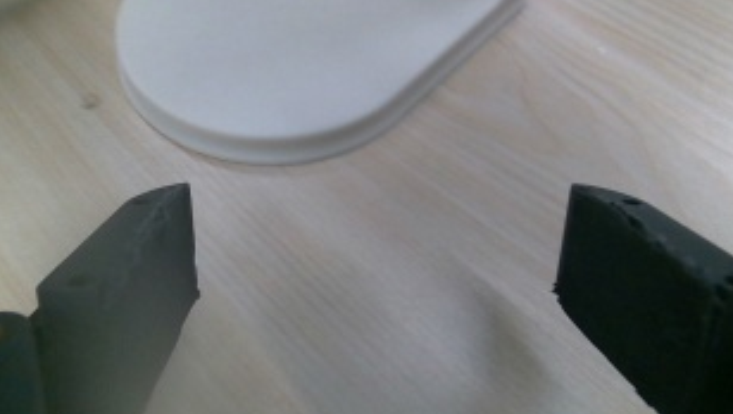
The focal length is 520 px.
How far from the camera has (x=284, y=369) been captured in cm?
11.8

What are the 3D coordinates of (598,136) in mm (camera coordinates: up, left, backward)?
(21, -68, -155)

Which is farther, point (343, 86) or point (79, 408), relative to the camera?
point (343, 86)

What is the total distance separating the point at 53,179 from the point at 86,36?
0.06 m

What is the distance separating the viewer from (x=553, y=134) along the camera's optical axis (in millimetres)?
155

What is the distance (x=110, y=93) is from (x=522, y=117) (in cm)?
12.6

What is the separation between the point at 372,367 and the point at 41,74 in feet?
0.44

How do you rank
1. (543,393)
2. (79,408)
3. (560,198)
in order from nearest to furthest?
1. (79,408)
2. (543,393)
3. (560,198)

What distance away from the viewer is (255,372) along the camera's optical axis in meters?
0.12

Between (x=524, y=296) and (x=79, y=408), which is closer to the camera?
(x=79, y=408)

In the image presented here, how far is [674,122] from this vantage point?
0.523ft

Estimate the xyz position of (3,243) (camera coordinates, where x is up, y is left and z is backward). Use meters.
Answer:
(-0.010, 0.094, -0.128)

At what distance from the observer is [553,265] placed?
0.14m

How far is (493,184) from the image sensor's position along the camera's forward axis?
14.5 cm

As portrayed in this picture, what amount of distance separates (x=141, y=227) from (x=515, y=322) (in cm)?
8.9

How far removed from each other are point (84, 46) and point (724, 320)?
18.0 centimetres

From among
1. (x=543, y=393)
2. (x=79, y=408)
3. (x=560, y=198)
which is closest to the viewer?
(x=79, y=408)

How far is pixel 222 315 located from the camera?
0.403 feet

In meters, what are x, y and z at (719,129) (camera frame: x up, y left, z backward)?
(0.023, -0.105, -0.159)

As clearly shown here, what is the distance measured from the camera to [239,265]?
129 millimetres

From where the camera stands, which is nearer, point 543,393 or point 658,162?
point 543,393

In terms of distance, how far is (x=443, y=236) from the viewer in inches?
5.38

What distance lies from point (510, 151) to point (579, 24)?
2.45 inches
